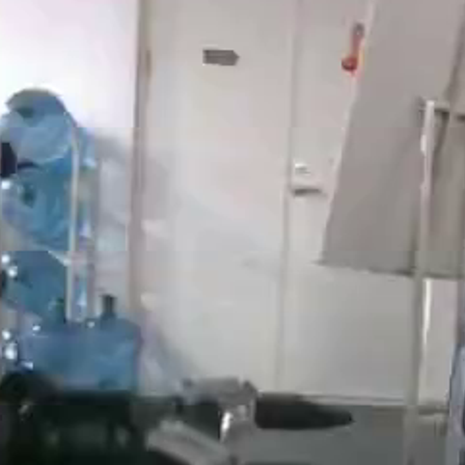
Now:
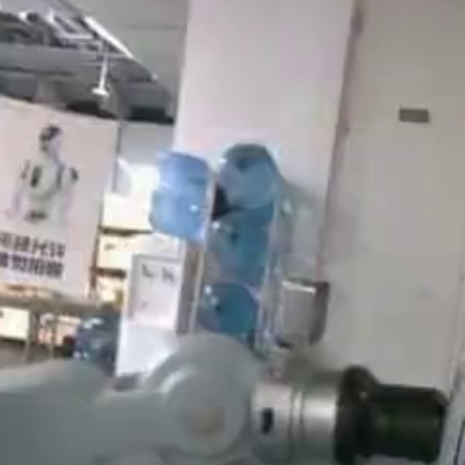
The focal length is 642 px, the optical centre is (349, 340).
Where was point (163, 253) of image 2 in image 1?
out of view
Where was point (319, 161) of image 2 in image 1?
[121, 108]
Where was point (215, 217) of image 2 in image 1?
[3, 175]
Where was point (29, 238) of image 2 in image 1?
out of view
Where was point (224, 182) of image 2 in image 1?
[10, 135]
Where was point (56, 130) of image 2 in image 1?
out of view
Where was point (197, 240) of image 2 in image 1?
out of view
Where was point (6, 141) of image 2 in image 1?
out of view
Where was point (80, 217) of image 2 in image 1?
out of view
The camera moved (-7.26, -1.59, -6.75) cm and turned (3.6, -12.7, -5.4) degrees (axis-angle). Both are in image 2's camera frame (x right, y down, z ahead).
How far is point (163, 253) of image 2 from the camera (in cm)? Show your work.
Same point in image 1: out of view, so can't triangulate
Depth by eye ≈ 176.1 cm
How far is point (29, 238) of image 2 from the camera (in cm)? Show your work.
Same point in image 1: out of view, so can't triangulate
Depth by eye ≈ 177.5 cm
